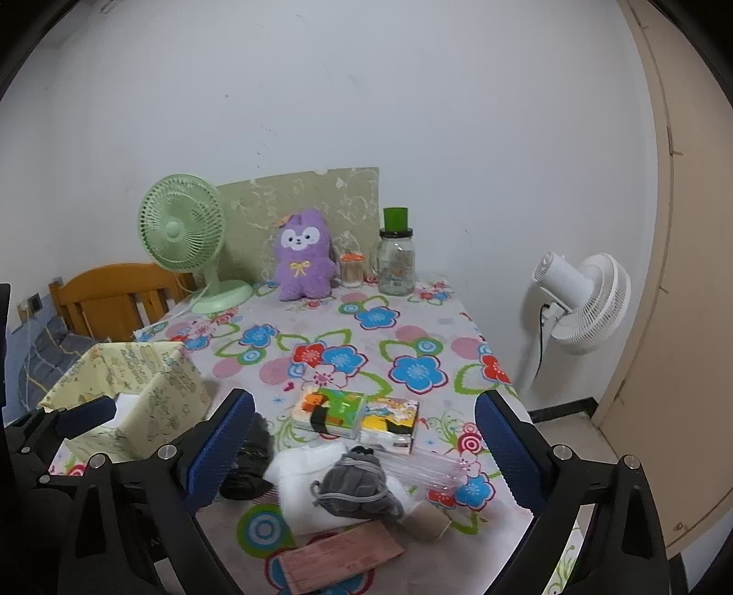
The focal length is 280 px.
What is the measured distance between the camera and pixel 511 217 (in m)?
0.67

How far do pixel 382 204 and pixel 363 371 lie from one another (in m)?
0.45

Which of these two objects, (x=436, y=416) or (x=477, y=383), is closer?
(x=436, y=416)

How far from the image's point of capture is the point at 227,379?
0.38 meters

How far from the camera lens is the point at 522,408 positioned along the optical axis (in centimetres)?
29.6

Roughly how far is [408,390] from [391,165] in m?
0.54

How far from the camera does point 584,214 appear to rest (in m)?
0.64

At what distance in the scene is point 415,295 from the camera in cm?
60.8

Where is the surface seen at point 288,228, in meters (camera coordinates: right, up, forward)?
(-0.178, 0.201, 0.631)

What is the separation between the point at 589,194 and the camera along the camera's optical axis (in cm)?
61.2

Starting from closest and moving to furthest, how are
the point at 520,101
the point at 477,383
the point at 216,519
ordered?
the point at 216,519 → the point at 477,383 → the point at 520,101

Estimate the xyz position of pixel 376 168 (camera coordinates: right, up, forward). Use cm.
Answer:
(3.0, 35.6, 62.7)

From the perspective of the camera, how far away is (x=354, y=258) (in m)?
0.62

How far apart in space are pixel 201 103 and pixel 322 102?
35.0cm

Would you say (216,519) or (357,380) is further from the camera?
(357,380)

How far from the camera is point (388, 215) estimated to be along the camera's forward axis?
559 mm

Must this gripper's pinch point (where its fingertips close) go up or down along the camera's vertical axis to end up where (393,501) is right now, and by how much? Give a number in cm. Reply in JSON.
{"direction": "down", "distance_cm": 10.6}

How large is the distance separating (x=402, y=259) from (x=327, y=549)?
0.53 meters

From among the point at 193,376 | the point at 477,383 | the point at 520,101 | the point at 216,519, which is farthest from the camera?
the point at 520,101

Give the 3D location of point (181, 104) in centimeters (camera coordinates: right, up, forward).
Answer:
(-51.7, 59.3, 50.4)

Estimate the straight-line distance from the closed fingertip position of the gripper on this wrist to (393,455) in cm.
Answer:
13.9

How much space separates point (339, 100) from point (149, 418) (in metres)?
0.72

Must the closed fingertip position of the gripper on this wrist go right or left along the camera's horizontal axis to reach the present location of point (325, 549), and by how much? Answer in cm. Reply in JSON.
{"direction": "left", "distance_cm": 3.1}

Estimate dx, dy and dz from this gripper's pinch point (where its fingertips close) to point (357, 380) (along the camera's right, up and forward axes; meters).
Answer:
(-0.010, -0.053, 0.242)

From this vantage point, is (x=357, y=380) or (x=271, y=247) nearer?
(x=357, y=380)

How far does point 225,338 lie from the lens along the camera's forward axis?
0.48 metres

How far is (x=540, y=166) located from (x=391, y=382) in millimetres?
717
